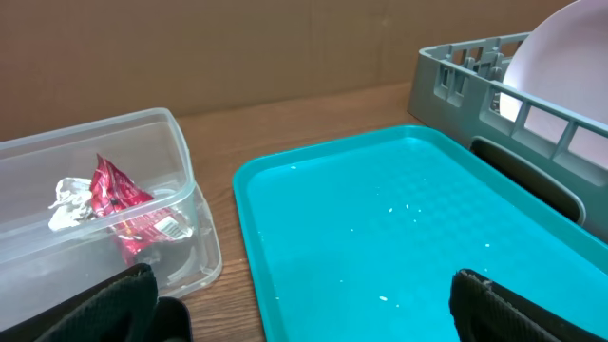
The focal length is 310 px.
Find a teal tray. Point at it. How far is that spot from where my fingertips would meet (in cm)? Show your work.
Where the fingertips would meet: pixel (302, 281), depth ≈ 9.5 cm
Teal tray: pixel (376, 210), depth ≈ 34.6 cm
Ahead = object depth - fingertip depth = 34.6 - 9.5 = 25.1 cm
Right of the fingertips ≈ 8.1 cm
Down from the fingertips ≈ 0.9 cm
Distance = √(ahead² + right² + down²) = √(25.1² + 8.1² + 0.9²) = 26.4 cm
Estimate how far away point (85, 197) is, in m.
0.299
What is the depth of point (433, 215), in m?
0.336
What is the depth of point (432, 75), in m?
0.474
